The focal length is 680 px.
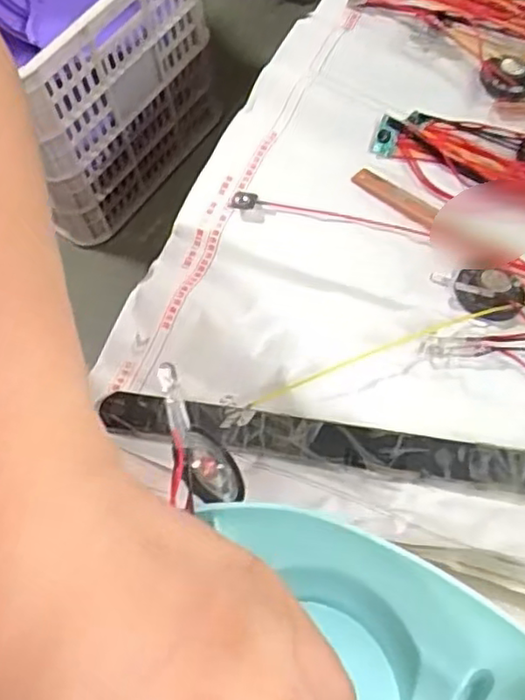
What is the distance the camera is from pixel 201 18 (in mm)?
1153

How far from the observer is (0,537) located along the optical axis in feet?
0.460

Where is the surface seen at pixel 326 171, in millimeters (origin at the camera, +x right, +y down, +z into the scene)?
(30, -83, 315)

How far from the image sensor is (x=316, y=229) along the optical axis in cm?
30.5

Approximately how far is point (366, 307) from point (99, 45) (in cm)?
86.2

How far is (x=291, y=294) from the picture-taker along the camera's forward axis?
0.294 metres

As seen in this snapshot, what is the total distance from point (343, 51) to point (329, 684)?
297 mm

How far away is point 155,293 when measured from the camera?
29.9cm

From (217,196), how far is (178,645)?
0.215 m

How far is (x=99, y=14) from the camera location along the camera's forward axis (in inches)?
37.85

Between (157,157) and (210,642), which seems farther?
(157,157)

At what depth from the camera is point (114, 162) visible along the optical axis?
1.125 meters

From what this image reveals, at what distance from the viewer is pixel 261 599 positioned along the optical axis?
0.530 feet

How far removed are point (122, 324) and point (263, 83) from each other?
0.141m

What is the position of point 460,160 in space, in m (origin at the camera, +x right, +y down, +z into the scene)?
(0.093, -0.089, 0.318)

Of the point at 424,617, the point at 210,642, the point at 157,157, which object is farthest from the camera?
the point at 157,157

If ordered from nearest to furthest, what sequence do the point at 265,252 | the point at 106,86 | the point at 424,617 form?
the point at 424,617, the point at 265,252, the point at 106,86

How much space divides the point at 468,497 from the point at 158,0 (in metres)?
0.987

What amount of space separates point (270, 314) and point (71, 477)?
0.150 m

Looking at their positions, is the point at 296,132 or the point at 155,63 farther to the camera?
the point at 155,63

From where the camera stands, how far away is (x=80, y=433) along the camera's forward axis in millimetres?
167

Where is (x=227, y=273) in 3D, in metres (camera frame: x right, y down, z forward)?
(-0.016, -0.035, 0.304)

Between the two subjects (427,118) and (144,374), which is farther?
(427,118)
